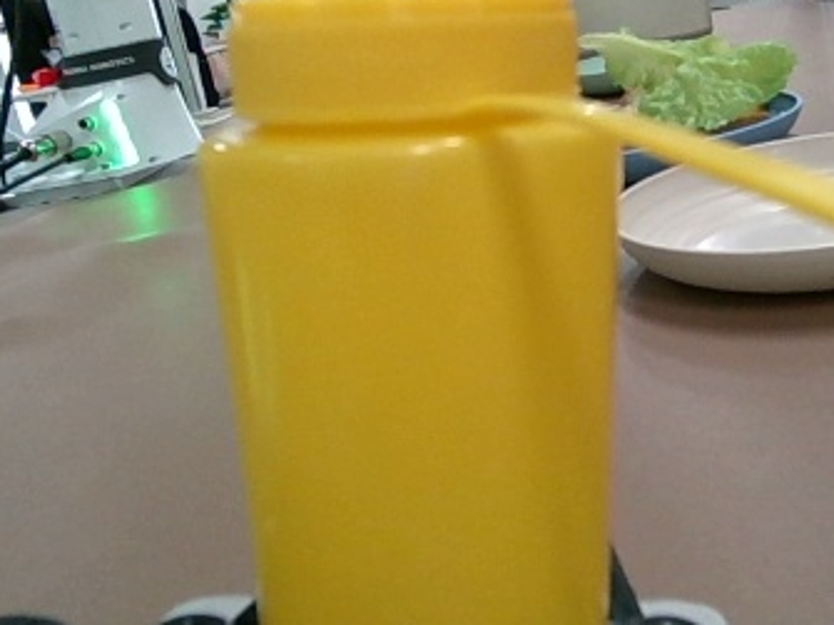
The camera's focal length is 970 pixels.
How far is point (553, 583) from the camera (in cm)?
9.9
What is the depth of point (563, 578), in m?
0.100
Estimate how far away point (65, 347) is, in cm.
51.3
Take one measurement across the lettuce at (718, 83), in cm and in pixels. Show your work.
Physical span ≈ 13.4 cm
Edges: (612, 80), (786, 85)
Span in pixels = √((786 - 612)² + (85 - 80)²) = 174 px
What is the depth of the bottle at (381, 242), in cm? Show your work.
Physical span ≈ 3.9 cm
Edges: (212, 242), (613, 242)
Span in pixels = 613 - 212 = 401 px
Distance from the camera = focal length · physical span / span in pixels = 970 · 3.9 / 401 = 9.4 cm
